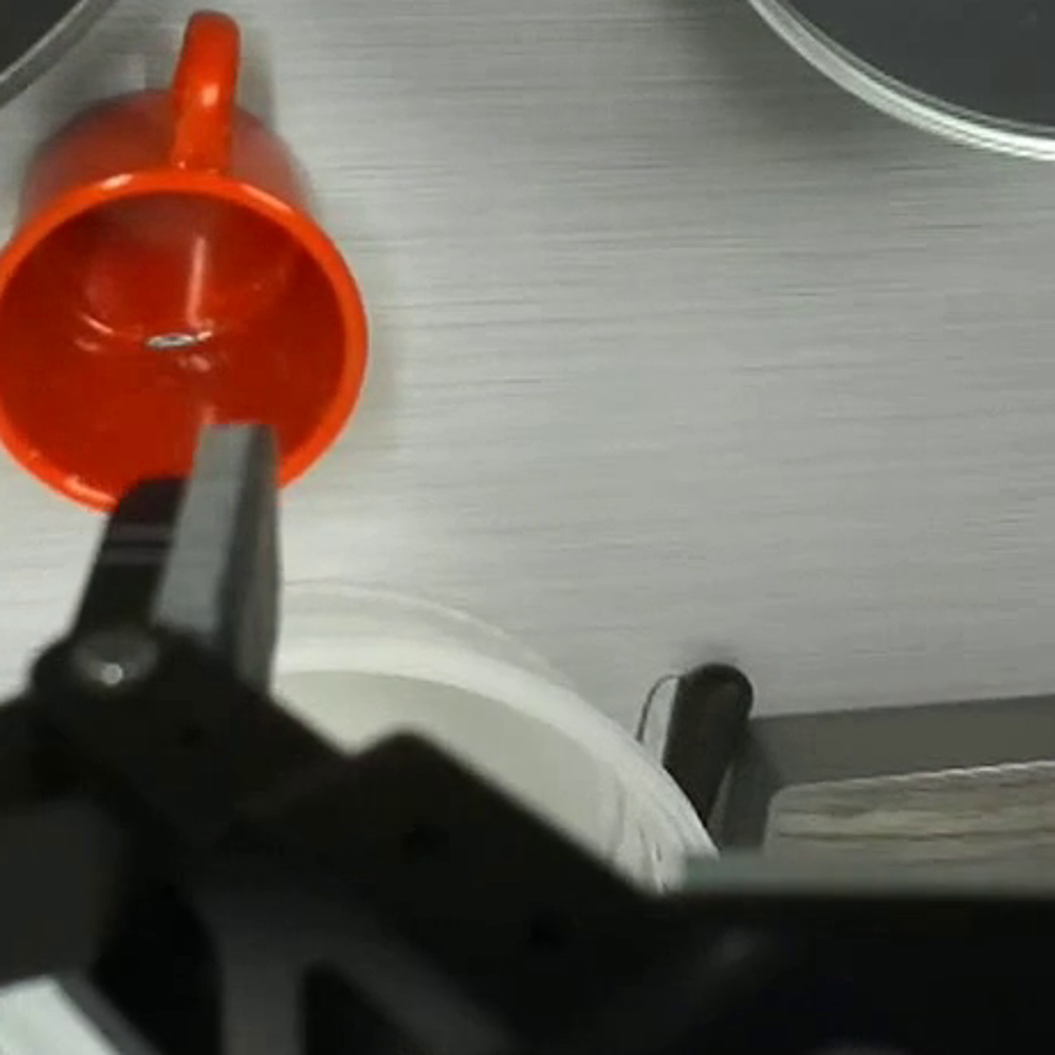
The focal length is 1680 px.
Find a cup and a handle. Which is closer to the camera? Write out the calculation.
Cup: at (173, 322), depth ≈ 46.1 cm
Handle: at (202, 92), depth ≈ 38.2 cm
Compare the depths: 38.2 < 46.1
Closer to the camera: handle
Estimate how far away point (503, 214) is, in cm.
47.2
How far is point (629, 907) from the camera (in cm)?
8.6
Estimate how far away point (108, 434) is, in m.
0.43
